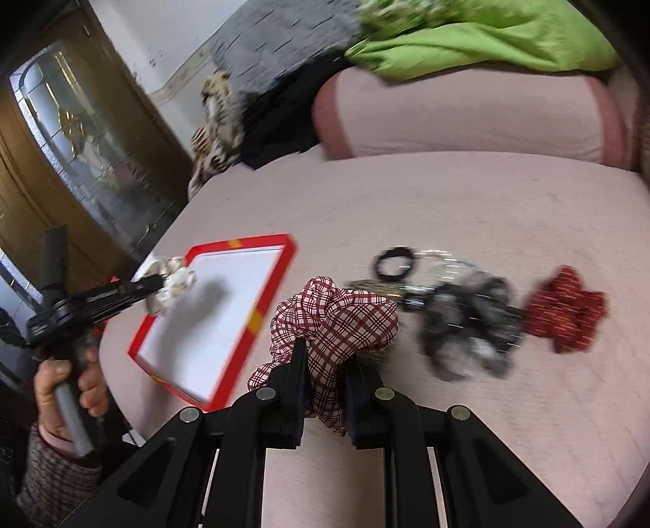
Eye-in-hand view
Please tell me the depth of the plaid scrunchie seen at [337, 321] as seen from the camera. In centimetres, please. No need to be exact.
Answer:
10 cm
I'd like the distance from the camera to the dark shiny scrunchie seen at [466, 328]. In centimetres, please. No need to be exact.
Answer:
17 cm
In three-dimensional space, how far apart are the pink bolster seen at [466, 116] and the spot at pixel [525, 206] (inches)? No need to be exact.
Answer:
10 in
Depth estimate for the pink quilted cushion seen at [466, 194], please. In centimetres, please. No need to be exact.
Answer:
31 cm
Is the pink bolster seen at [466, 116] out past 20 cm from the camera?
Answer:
yes
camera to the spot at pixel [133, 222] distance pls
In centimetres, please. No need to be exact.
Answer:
91 cm
